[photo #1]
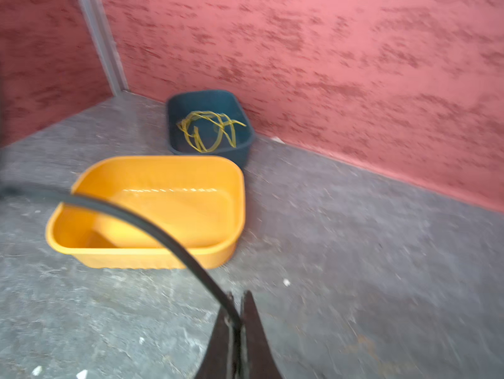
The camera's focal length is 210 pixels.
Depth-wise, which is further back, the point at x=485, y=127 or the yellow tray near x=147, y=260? The point at x=485, y=127
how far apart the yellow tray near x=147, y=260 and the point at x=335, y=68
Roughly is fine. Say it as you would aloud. Four hundred eighteen millimetres
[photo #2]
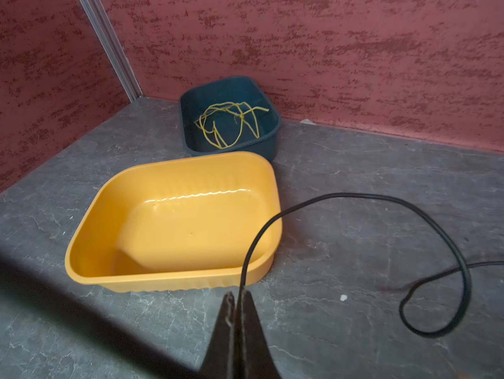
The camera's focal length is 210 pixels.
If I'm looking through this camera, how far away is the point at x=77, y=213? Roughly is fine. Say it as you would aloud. Three hundred fifty-two millimetres
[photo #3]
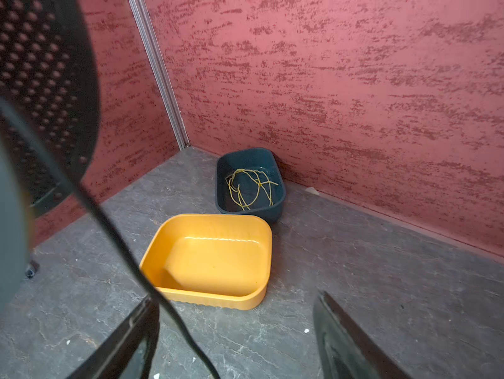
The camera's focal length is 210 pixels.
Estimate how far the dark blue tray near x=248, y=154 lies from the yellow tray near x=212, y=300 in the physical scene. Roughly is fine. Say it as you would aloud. Four hundred two millimetres
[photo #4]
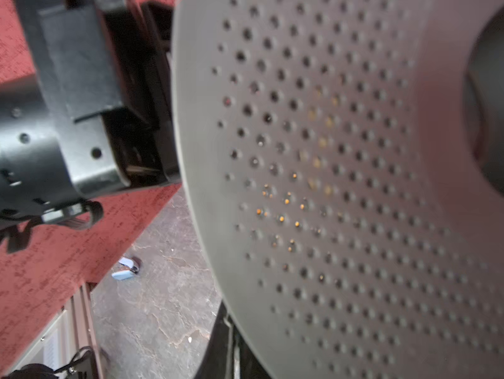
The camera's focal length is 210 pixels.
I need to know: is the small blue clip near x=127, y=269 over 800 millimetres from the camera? No
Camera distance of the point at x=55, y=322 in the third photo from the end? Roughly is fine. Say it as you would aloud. Two hundred forty-one millimetres
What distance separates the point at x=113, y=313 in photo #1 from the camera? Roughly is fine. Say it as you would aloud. Two hundred forty-five millimetres
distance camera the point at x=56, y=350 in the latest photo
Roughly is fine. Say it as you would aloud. Four hundred fifty-three millimetres
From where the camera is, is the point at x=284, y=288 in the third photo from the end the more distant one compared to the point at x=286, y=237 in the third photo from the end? No
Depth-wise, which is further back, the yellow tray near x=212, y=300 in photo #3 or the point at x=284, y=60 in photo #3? The point at x=284, y=60 in photo #3
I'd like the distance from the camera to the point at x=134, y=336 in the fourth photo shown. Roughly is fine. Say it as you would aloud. Three hundred ninety-one millimetres
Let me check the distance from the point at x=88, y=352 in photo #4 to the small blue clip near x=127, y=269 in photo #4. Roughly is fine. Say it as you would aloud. One hundred fifty-four millimetres
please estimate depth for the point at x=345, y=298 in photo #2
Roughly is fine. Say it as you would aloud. Two hundred thirty-five millimetres
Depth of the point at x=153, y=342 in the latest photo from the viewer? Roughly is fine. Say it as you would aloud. Three hundred sixty-seven millimetres
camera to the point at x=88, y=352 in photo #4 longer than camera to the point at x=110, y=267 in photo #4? No
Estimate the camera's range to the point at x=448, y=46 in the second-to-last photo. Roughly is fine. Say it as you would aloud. Three hundred nine millimetres
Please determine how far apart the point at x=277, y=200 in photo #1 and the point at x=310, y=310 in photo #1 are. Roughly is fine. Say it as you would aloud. One hundred sixty-five millimetres
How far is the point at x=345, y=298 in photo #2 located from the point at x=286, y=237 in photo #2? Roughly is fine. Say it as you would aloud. Eighty-six millimetres
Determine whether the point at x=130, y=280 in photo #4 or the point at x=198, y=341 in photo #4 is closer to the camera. The point at x=198, y=341 in photo #4
